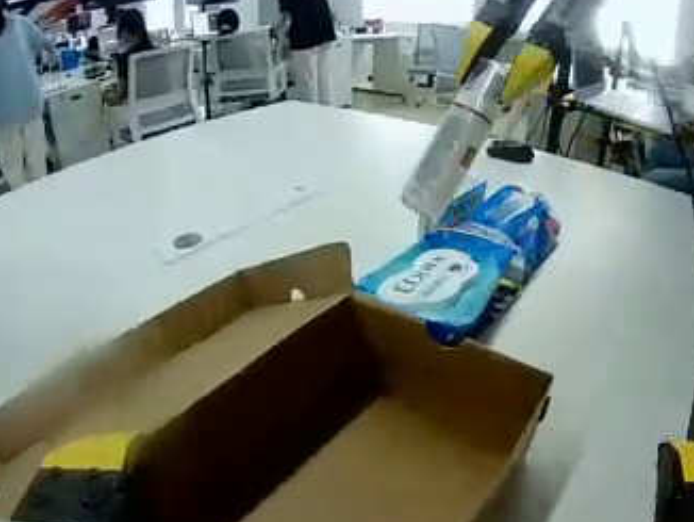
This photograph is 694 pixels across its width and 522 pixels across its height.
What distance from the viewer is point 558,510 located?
0.801 feet

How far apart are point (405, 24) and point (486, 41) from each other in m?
4.858

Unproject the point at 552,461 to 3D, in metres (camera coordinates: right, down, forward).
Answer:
(0.144, 0.149, 0.279)

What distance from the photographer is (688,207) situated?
0.634 m

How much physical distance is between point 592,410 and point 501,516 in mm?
128

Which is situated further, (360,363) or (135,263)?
(135,263)

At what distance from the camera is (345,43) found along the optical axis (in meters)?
3.742

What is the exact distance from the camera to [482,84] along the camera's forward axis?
11.22 inches

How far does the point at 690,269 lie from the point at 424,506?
48.5 cm

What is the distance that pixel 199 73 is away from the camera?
2876mm

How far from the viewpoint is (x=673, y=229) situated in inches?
22.36

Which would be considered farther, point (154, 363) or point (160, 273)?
point (160, 273)

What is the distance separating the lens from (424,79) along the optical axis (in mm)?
4267

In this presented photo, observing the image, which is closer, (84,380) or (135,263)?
(84,380)

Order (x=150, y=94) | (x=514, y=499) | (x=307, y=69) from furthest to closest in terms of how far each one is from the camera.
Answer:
(x=307, y=69) → (x=150, y=94) → (x=514, y=499)

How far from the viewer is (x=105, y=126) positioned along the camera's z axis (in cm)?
264.4

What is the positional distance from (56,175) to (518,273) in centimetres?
96.2

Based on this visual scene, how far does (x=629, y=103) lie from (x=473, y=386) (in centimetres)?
105.4

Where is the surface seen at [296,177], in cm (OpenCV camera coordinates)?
(-8.7, -14.0, 75.8)

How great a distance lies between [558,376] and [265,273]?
0.279m

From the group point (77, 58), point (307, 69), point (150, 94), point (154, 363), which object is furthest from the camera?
point (77, 58)

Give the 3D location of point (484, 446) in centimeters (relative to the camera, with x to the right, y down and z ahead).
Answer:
(9.5, 13.5, 29.4)

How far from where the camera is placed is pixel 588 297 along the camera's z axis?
0.443m
